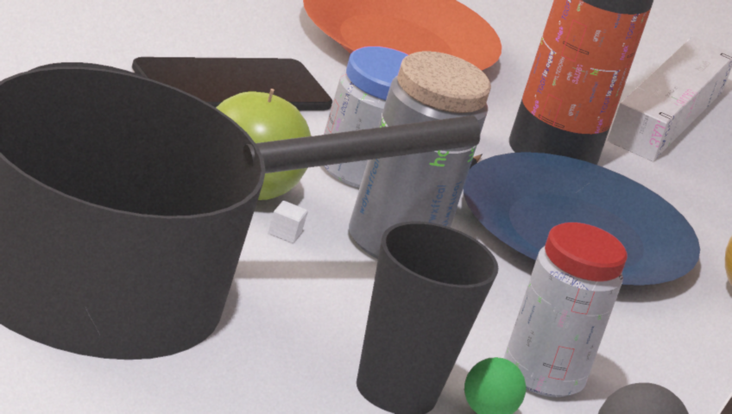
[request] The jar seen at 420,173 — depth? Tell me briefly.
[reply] Looks like 215 centimetres.
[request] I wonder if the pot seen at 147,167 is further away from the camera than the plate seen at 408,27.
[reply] No
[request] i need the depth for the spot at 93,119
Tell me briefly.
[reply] Close to 210 centimetres.
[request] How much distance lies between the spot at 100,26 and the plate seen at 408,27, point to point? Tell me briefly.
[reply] Roughly 29 centimetres in a straight line.
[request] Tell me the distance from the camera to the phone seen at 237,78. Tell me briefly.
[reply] Estimated at 237 centimetres.
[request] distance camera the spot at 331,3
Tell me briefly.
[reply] The camera is 253 centimetres from the spot at 331,3.
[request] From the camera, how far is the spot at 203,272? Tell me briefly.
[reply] Somewhere near 198 centimetres.
